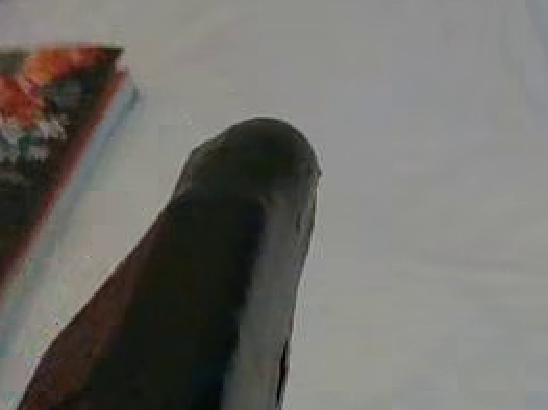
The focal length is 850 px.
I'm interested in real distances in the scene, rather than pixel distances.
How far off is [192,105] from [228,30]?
0.087m

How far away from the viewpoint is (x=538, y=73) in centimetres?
46.3

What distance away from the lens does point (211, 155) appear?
3.76 inches

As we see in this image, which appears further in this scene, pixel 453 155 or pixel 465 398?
pixel 453 155

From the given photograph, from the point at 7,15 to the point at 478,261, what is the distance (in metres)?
0.347

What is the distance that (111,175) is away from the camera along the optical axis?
16.14 inches

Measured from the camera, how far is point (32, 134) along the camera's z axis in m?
0.409

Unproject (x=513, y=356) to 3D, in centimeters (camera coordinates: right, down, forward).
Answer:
(8.8, 5.6, 31.5)

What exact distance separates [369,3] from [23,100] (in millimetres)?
227

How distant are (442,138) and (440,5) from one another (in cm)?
14.9

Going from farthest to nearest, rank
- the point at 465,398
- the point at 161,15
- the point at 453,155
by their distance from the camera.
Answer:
1. the point at 161,15
2. the point at 453,155
3. the point at 465,398

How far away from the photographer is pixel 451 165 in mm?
404

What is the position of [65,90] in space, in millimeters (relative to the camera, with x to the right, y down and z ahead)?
(-100, -56, 432)

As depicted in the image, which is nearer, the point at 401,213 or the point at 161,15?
the point at 401,213

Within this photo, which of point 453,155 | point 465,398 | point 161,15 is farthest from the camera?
point 161,15

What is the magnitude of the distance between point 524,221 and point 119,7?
0.310 m

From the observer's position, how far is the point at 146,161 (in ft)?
1.372

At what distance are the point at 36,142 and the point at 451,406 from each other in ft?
0.718

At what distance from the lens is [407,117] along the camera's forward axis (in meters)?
0.438

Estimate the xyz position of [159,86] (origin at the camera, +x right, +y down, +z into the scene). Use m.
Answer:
(-0.061, -0.065, 0.474)

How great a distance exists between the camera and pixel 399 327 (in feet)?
1.082

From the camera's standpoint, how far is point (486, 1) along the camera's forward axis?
53.7 cm
